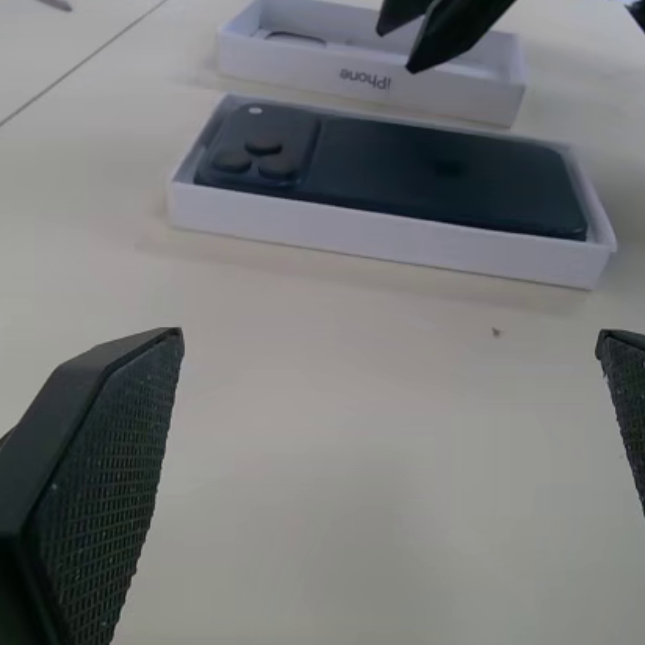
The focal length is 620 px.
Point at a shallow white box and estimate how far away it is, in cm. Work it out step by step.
Location: (263, 46)
Endpoints: (220, 29), (525, 84)
Span in pixels = √((525 - 220)² + (84 - 29)²) = 310 px
Actual span ≈ 18.3 cm
Distance = focal length · actual span / span in pixels = 620 · 18.3 / 310 = 36.6 cm
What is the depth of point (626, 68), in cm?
46.1
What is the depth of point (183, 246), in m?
0.242
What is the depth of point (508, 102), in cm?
34.8
